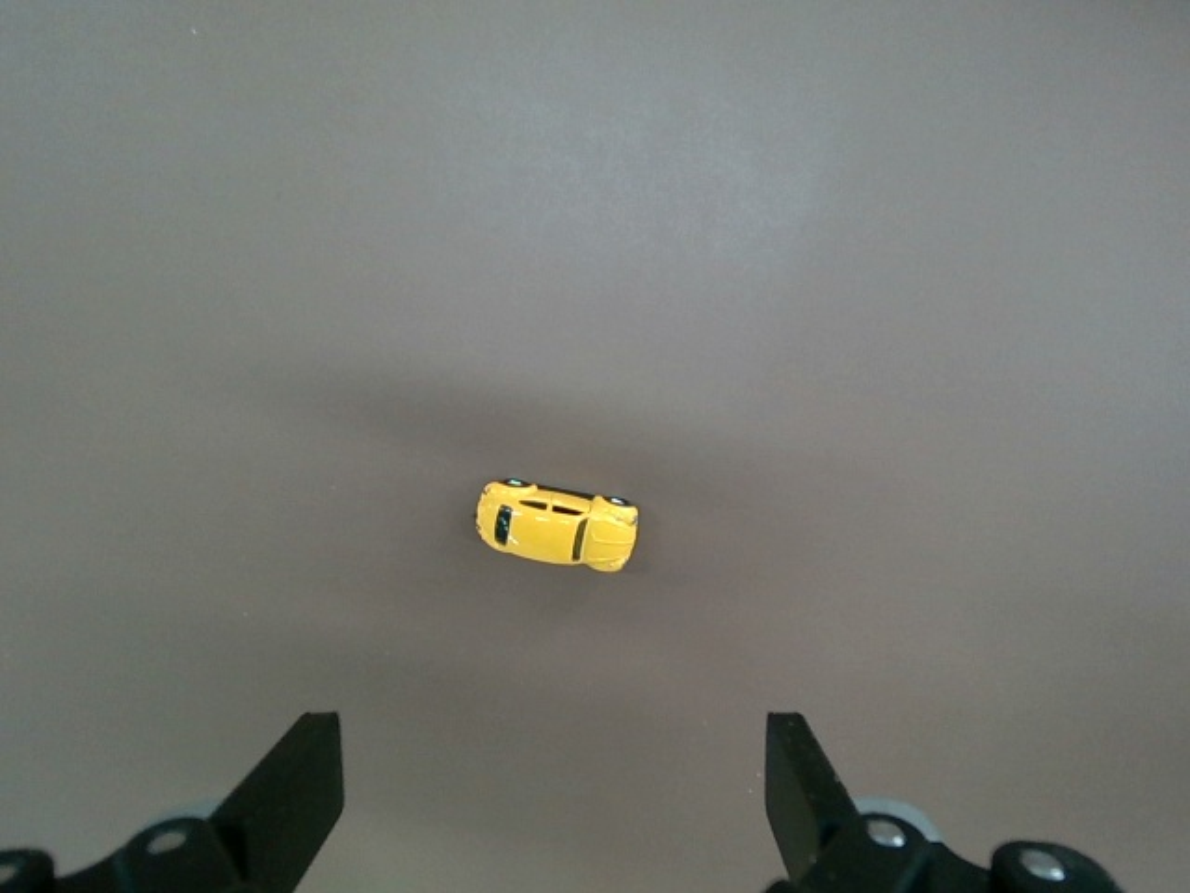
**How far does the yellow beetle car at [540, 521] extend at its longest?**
Roughly 10.4 cm at its longest.

